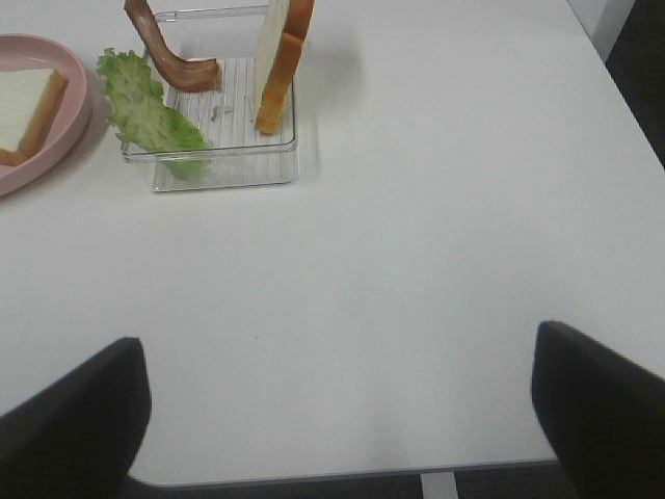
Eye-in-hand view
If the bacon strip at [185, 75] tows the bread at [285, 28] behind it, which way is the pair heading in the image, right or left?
Left
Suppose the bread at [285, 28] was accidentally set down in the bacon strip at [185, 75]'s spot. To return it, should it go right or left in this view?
Right
